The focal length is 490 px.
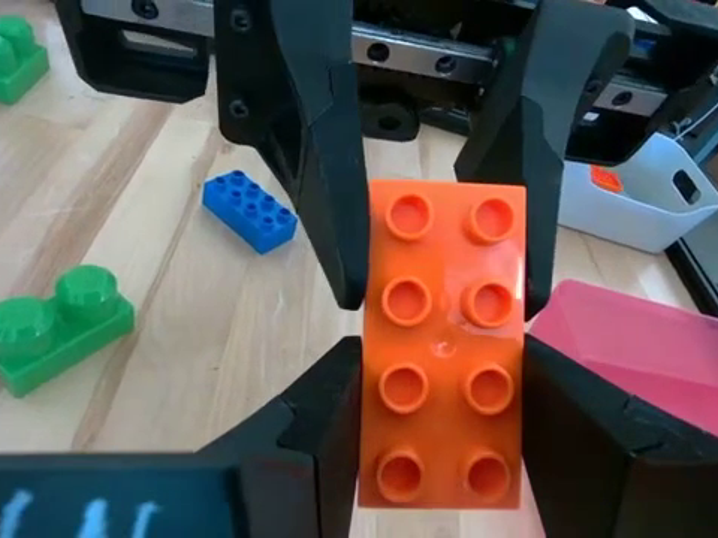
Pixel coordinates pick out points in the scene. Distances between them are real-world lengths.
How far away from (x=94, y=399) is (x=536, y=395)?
224 millimetres

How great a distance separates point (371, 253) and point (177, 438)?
0.188m

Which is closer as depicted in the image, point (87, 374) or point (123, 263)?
point (87, 374)

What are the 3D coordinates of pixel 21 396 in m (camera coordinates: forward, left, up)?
(0.229, 0.154, -0.059)

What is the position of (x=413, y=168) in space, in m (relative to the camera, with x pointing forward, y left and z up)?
(0.469, -0.053, 0.098)

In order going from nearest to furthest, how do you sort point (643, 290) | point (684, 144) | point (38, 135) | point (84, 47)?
point (84, 47), point (38, 135), point (643, 290), point (684, 144)

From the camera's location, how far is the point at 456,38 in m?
0.132

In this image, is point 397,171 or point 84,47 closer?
point 84,47

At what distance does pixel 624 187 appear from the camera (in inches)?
21.76

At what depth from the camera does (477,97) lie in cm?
13.7

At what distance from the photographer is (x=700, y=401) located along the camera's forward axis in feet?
1.200

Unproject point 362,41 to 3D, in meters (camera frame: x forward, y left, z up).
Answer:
(0.126, -0.001, 0.059)

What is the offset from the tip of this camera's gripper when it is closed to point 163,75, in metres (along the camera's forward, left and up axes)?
(0.032, 0.072, 0.074)

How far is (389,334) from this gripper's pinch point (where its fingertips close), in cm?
1.9

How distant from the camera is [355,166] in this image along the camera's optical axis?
0.295ft

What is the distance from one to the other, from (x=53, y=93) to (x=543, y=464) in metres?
0.435

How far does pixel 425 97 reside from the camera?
14.4cm

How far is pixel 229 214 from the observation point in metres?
0.335

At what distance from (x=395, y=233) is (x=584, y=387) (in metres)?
0.043

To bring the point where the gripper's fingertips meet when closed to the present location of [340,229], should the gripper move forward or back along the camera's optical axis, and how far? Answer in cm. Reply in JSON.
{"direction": "back", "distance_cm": 2.1}

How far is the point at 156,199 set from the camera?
0.340 metres

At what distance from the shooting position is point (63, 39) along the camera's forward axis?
17.21 inches

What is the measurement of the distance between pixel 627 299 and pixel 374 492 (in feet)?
0.949

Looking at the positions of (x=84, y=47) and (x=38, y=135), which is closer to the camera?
(x=84, y=47)

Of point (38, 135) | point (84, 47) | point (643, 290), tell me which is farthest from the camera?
point (643, 290)

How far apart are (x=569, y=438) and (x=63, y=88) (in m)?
0.446

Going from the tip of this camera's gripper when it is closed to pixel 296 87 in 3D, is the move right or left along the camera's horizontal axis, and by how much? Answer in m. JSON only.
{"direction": "left", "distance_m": 0.028}
